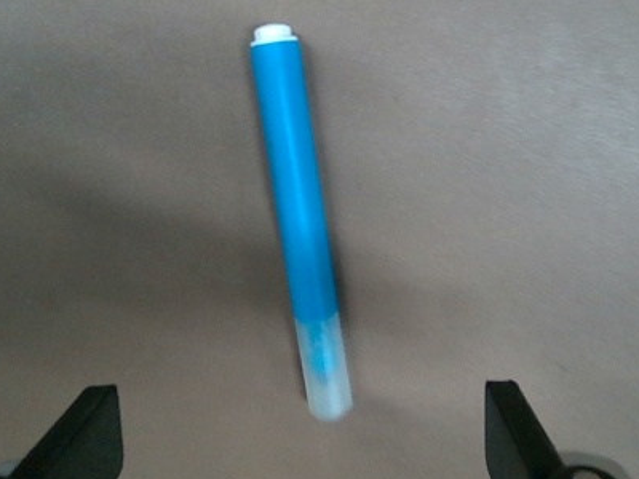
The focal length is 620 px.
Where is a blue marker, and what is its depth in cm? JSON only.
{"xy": [278, 69], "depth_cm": 18.4}
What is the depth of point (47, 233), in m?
0.210
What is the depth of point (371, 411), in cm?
21.5
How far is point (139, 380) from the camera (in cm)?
21.7
